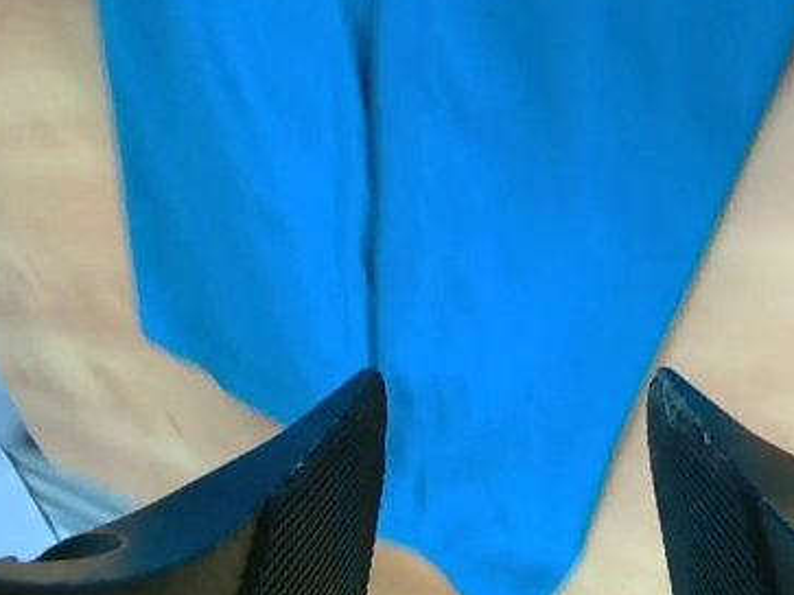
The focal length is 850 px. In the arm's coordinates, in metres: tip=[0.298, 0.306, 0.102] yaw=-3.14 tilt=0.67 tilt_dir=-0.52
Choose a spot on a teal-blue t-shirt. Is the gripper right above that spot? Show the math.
Teal-blue t-shirt: at (491, 44)
Going straight down, the gripper lands at: (705, 226)
Gap right in the image: about -0.060 m
Gap up in the image: about 0.035 m
Image right, in the arm's axes = (cos(yaw), sin(yaw)) = (cos(-3.14), sin(-3.14)) = (-1.000, -0.002)
Image up, in the arm's axes = (-sin(yaw), cos(yaw)) = (0.002, -1.000)
Move = gap right * image right + gap up * image up = -0.060 * (-1.000, -0.002) + 0.035 * (0.002, -1.000) = (0.060, -0.035) m
Target = tip + move = (0.298, 0.306) + (0.060, -0.035) = (0.358, 0.271) m
Distance to move = sqrt(0.060^2 + (-0.035)^2) = 0.069 m
Lined up (within 0.02 m)? 0.069 >= 0.02, so no
